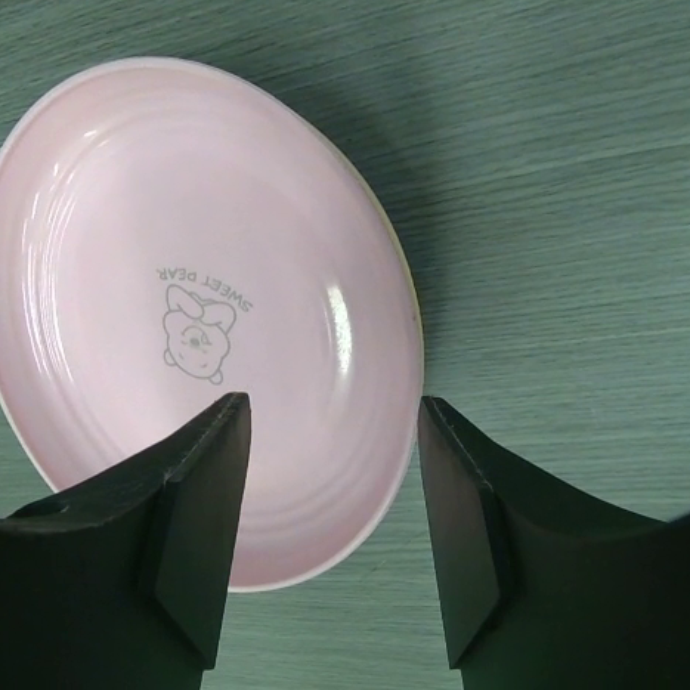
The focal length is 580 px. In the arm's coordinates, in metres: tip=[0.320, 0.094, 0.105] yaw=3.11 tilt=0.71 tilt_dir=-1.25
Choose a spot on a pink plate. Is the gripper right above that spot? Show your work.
Pink plate: pixel (183, 250)
Where the gripper would land: (383, 349)
Gap right in the picture ≈ -0.085 m
Gap up in the picture ≈ 0.032 m
Picture right, in the arm's axes = (cos(yaw), sin(yaw)) = (cos(3.11), sin(3.11)) = (-1.000, 0.032)
Picture up, in the arm's axes = (-sin(yaw), cos(yaw)) = (-0.032, -1.000)
Move = gap right × picture right + gap up × picture up = -0.085 × (-1.000, 0.032) + 0.032 × (-0.032, -1.000) = (0.084, -0.035) m
Target = tip + move = (0.320, 0.094) + (0.084, -0.035) = (0.404, 0.059) m
Length of the move = √(0.084² + (-0.035)²) = 0.091 m
Lined up (within 0.02 m)? 0.091 ≥ 0.02, so no
